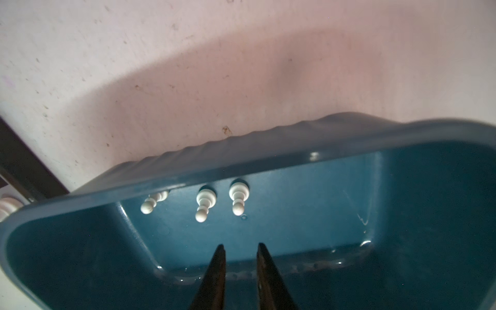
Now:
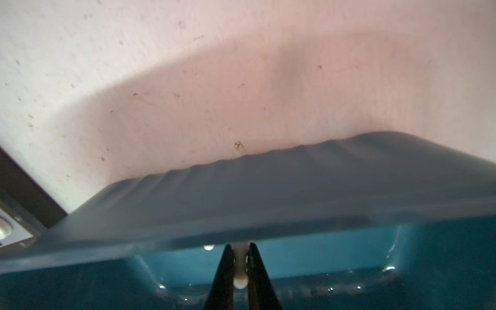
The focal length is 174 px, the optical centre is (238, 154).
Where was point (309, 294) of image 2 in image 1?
[296, 271]
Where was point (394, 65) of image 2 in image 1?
[351, 57]
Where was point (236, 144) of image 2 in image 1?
[224, 128]
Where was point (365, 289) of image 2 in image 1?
[346, 263]
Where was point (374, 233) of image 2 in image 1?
[350, 209]
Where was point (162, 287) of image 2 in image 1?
[160, 267]
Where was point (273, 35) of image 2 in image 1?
[250, 34]
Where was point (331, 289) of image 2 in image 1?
[315, 265]
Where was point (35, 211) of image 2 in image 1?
[47, 193]
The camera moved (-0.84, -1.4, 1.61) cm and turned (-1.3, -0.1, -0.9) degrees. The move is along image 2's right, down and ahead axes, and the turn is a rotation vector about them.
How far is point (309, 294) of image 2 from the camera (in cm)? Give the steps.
Match in image 1: (296, 271)
Lens distortion: small, but non-square pixels can throw off triangulation
Depth by eye ≈ 15.8 cm
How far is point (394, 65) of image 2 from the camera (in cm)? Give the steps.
Match in image 1: (351, 57)
Lens distortion: small, but non-square pixels can throw off triangulation
Depth by eye ≈ 8.3 cm
